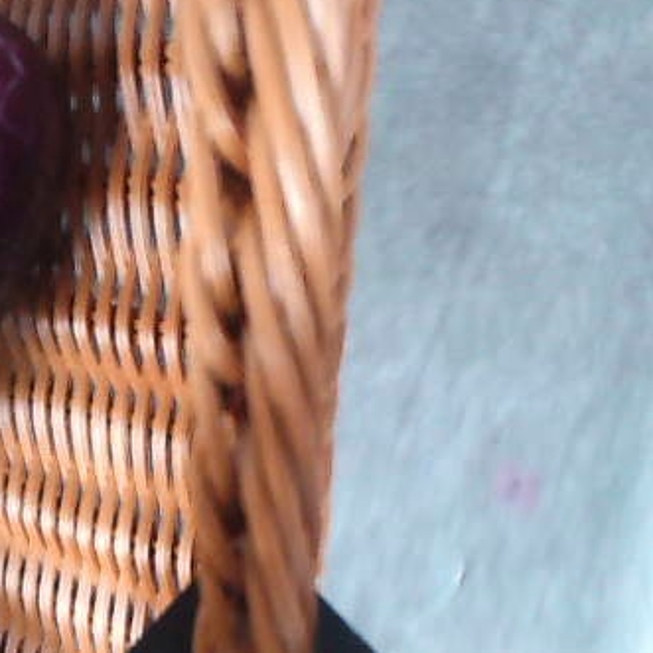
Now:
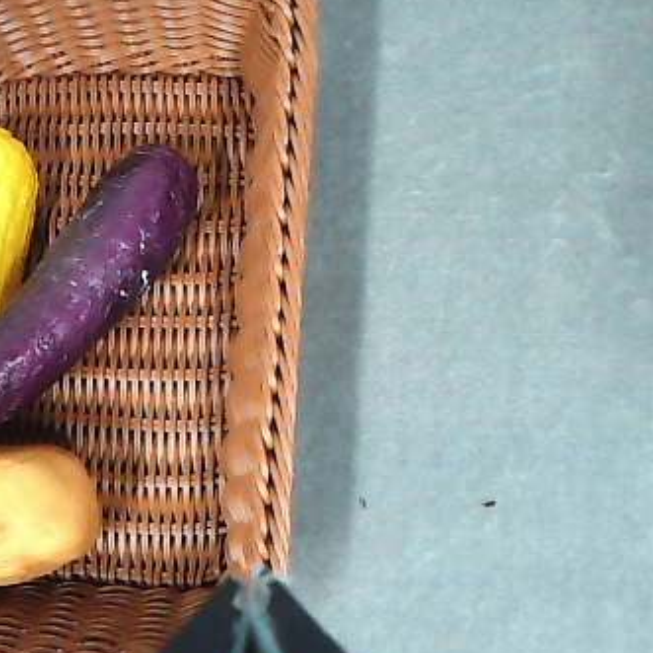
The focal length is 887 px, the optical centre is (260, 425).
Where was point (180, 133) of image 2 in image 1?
out of view
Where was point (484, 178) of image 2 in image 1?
out of view
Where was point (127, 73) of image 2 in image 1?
out of view
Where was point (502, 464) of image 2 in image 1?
out of view
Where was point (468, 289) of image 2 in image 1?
out of view
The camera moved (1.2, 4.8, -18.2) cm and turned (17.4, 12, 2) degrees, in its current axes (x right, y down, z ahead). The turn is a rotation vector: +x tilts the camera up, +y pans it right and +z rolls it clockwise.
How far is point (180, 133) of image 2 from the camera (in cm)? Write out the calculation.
In image 1: out of view, so can't triangulate
Depth ≈ 38.8 cm
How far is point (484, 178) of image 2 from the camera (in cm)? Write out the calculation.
In image 1: out of view, so can't triangulate
Depth ≈ 38.3 cm
